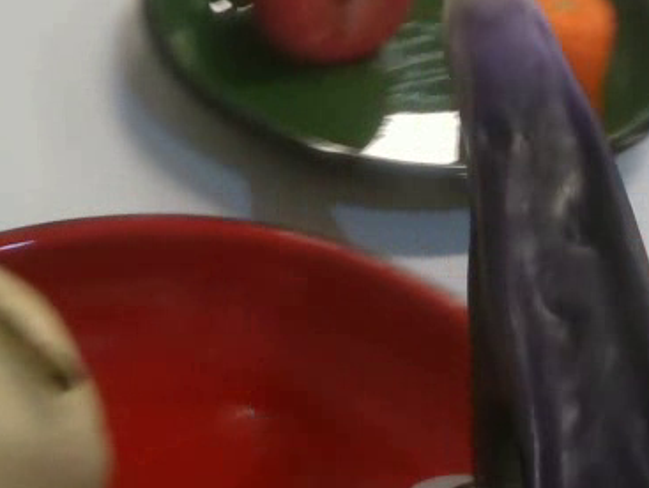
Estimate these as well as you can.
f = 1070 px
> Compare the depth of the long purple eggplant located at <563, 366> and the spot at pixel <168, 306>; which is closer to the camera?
the long purple eggplant located at <563, 366>
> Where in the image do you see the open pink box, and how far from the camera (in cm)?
can't see any open pink box
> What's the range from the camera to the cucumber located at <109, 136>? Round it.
not in the image
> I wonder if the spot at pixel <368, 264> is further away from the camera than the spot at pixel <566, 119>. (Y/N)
Y
